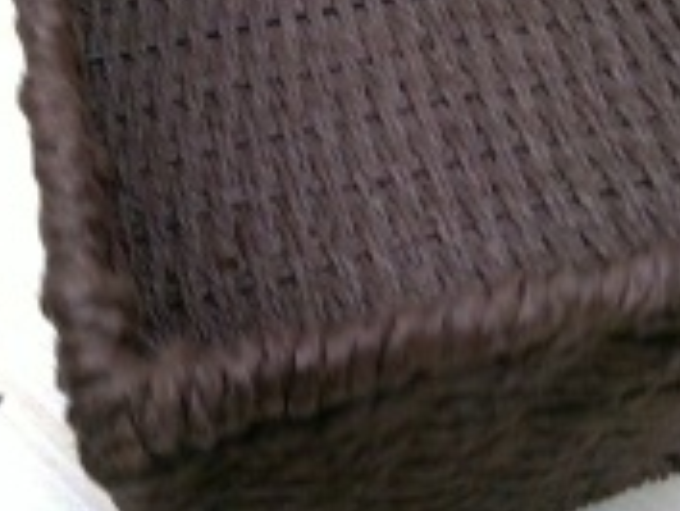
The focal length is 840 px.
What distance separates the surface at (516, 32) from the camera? From the viewpoint of this photo, the surface at (516, 32) is 29.6cm away.
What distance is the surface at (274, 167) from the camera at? The distance from the camera to the surface at (274, 167) is 25.8cm.
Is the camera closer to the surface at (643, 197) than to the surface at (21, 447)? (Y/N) N.
